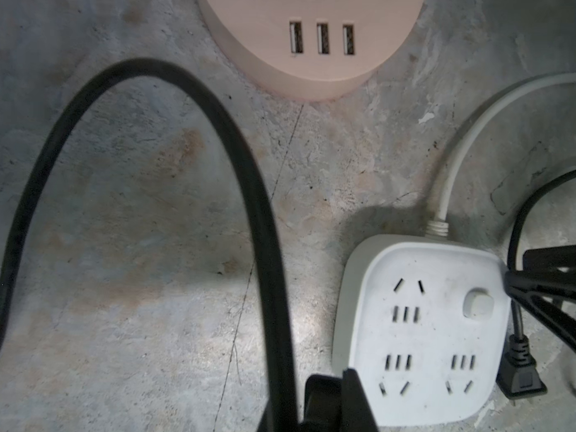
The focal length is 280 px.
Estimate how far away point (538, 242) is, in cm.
20.3
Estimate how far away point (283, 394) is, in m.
0.067
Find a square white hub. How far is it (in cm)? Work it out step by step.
Pixel: (422, 334)
Edge pixels: (408, 426), (432, 239)
Size in pixels = sqrt((432 - 408)**2 + (426 - 239)**2) = 189 px
Physical size ~ 9.9 cm
Distance = focal length * physical size / size in pixels = 280 * 9.9 / 189 = 14.7 cm
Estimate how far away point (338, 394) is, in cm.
7.8
